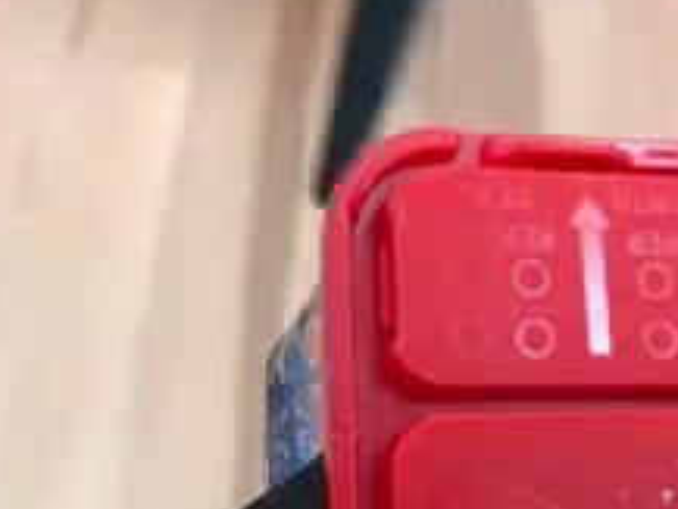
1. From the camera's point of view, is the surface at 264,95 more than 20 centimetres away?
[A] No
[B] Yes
[B]
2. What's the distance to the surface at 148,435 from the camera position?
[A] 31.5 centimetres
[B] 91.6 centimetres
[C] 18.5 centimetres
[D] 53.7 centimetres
[A]
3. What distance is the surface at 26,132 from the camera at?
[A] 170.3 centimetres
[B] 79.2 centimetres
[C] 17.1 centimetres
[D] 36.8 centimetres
[D]
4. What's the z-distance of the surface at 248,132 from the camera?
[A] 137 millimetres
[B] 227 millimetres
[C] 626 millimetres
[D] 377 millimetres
[D]
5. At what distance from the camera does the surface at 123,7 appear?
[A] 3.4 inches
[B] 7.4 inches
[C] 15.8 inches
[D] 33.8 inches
[C]
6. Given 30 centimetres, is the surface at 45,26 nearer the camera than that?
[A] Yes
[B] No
[B]
